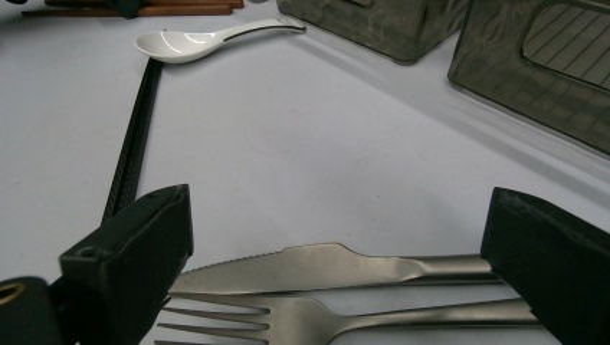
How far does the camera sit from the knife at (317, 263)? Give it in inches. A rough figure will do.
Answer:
5 in.
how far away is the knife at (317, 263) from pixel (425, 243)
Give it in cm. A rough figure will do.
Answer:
5 cm.
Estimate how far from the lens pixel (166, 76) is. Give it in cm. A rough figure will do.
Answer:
25 cm.
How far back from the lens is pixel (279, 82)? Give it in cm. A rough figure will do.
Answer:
22 cm.
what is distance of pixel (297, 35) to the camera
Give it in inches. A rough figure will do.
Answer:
10 in.
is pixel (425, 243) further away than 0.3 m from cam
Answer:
No.
